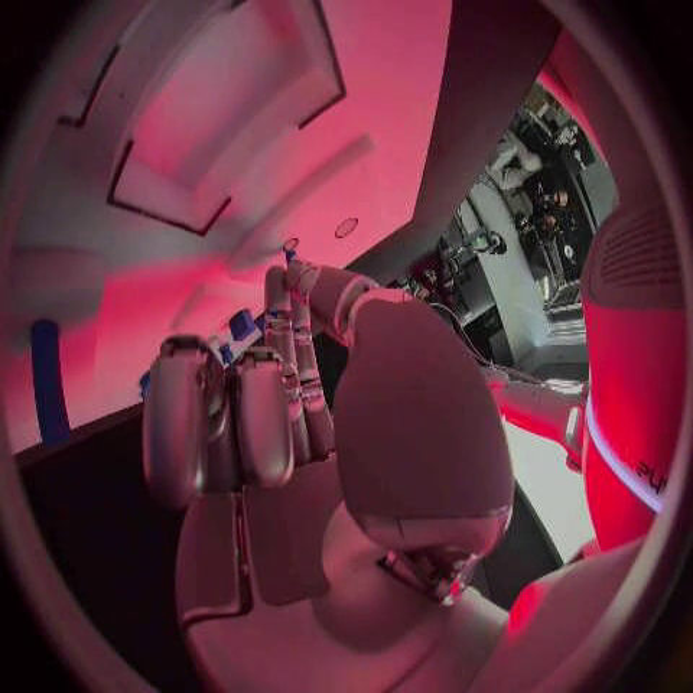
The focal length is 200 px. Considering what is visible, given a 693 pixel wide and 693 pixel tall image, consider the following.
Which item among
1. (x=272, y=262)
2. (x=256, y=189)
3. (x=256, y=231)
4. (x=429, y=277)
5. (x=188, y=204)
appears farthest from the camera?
(x=429, y=277)

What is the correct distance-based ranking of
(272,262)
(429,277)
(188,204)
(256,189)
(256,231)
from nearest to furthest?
1. (188,204)
2. (256,189)
3. (256,231)
4. (272,262)
5. (429,277)

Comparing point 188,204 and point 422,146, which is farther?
point 422,146

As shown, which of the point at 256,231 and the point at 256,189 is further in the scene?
the point at 256,231

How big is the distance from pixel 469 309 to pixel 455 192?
57.25 inches

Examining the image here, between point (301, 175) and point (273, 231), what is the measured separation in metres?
0.04

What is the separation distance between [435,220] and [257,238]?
12.51 inches

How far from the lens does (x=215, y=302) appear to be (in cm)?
13.4

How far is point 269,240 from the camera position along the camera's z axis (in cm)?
11.6

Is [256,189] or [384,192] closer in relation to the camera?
[256,189]

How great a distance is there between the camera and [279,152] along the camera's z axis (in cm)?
6.6

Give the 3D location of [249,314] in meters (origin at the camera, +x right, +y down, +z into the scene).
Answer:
(-0.090, -0.023, 0.174)

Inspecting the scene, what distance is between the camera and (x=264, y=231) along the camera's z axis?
0.11 meters

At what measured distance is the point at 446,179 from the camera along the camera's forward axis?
0.18m

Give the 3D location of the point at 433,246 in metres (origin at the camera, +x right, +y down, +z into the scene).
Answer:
(0.262, -0.225, 0.497)

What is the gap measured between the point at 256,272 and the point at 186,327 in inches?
2.86

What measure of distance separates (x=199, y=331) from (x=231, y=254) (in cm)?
8.6

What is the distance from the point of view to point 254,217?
0.09m

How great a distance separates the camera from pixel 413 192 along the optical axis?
6.79 inches

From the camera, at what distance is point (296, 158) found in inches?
2.91

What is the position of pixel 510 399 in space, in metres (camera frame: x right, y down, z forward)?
(0.410, 0.109, 0.364)

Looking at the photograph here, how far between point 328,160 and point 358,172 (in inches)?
1.21

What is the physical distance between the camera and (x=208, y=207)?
2.18 inches
